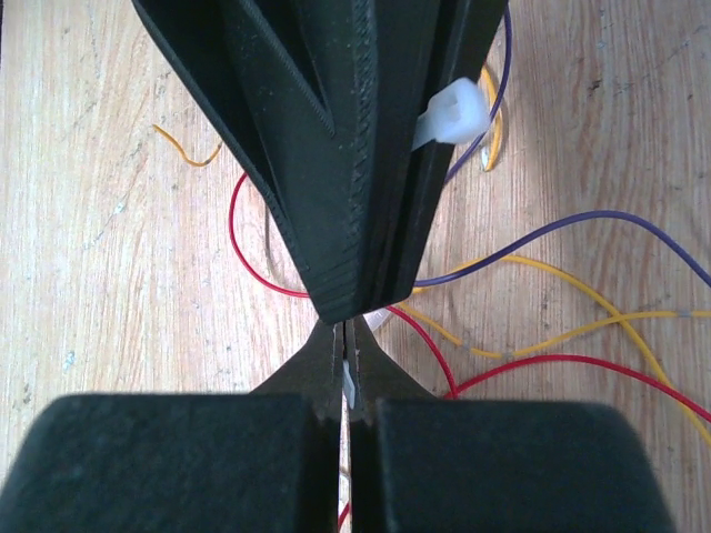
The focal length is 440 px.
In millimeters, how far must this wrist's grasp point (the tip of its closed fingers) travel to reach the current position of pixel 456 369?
44

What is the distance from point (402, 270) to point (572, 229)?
0.089 m

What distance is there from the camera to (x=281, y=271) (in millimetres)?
185

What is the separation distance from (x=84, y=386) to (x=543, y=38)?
0.857ft

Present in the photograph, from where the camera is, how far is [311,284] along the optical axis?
0.280 feet

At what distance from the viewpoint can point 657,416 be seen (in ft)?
0.424

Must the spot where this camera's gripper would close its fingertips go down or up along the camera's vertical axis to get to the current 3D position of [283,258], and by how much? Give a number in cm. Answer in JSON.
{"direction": "up", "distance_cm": 2.3}

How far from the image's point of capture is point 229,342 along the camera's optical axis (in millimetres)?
191

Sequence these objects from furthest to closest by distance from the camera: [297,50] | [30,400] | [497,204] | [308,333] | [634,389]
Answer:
[30,400], [308,333], [497,204], [634,389], [297,50]

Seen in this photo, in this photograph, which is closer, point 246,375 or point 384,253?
point 384,253

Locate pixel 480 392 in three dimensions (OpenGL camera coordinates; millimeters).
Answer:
(42, -42, -149)

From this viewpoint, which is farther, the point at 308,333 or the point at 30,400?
the point at 30,400

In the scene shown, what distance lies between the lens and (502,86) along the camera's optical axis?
15.6cm

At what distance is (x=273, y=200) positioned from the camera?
0.279ft

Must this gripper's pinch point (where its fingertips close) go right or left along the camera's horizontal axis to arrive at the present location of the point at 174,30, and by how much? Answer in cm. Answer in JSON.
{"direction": "left", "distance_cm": 2.9}

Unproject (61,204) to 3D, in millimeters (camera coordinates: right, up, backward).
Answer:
(-169, 37, -246)

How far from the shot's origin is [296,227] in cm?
8.4

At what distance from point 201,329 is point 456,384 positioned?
115 mm

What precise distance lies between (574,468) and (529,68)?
156 mm

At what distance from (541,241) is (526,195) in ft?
0.055

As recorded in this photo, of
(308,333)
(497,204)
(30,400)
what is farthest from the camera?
(30,400)

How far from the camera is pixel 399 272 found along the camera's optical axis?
0.268 ft

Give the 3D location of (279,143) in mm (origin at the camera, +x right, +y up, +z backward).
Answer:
(-14, 23, -80)

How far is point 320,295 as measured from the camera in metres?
0.085

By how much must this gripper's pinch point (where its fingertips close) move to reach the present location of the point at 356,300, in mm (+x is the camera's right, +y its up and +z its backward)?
(5, 12, 70)

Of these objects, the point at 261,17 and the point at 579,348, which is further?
the point at 579,348

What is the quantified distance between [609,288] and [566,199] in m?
0.032
